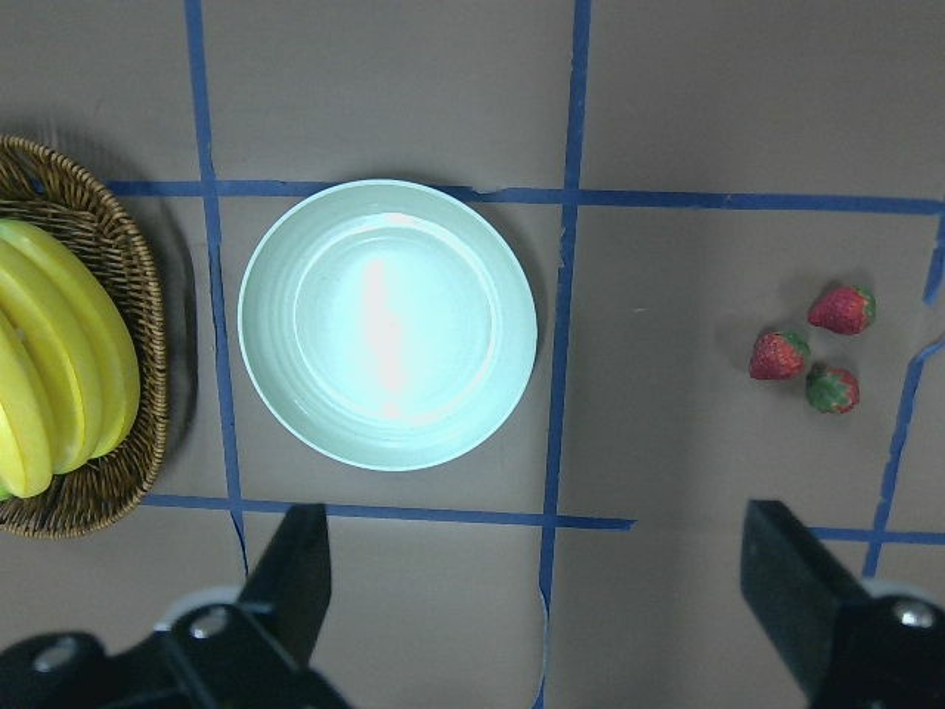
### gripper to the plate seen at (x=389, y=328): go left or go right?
left

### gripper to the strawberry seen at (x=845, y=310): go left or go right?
right

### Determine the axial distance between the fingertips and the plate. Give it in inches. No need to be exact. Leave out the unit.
12

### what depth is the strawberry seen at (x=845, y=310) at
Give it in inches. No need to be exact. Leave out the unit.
17

